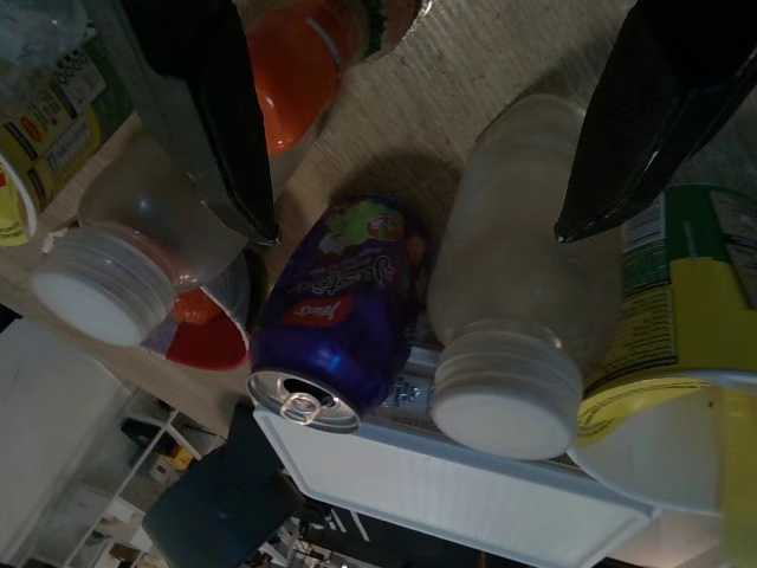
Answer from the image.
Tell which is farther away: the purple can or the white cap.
the purple can
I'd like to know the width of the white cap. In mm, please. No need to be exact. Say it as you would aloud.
thirty-six millimetres
